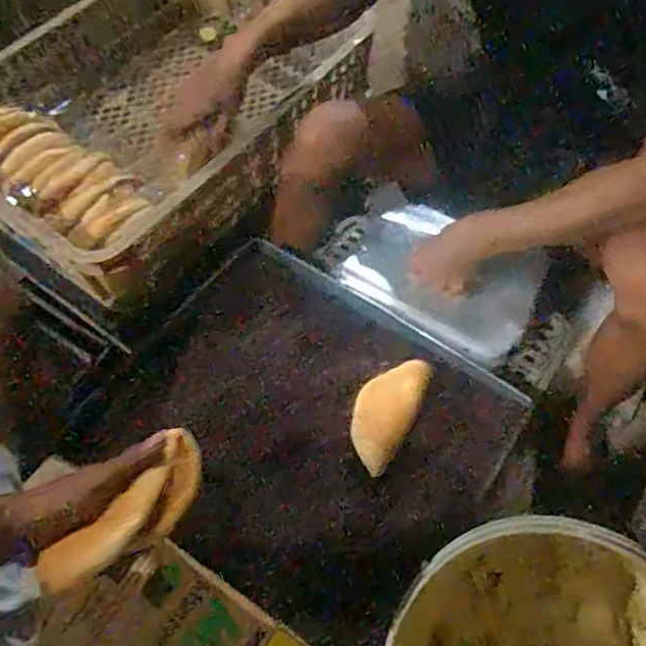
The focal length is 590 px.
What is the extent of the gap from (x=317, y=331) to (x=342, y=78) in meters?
0.41

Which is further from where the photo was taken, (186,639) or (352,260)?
(352,260)

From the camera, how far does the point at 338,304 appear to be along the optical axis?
86.0 cm

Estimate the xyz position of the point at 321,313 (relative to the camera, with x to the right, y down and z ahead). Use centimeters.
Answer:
(0.2, -1.4, 86.2)

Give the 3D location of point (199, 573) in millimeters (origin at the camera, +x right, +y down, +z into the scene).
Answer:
(-128, 267, 636)

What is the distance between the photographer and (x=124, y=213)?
2.827 ft

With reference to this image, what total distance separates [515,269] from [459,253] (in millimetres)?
76

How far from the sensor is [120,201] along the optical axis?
870 millimetres

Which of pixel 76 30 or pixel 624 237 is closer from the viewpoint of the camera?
pixel 624 237

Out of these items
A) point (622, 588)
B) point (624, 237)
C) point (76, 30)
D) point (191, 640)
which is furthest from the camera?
point (76, 30)

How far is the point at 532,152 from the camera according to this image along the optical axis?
3.061 feet

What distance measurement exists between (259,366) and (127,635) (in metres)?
0.36

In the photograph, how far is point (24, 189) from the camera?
0.87 m

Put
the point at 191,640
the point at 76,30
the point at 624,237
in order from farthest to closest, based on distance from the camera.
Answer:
the point at 76,30, the point at 624,237, the point at 191,640

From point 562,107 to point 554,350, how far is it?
0.38 metres

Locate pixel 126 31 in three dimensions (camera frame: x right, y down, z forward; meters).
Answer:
(-0.303, -0.458, 0.962)

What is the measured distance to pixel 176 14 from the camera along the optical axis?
970 mm

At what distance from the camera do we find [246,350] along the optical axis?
2.827 feet

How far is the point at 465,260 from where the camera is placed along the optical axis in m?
0.77

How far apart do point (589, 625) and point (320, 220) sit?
2.387 feet

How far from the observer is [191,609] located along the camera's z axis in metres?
0.62

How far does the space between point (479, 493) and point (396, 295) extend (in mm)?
293

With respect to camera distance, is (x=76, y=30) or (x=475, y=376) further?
(x=76, y=30)
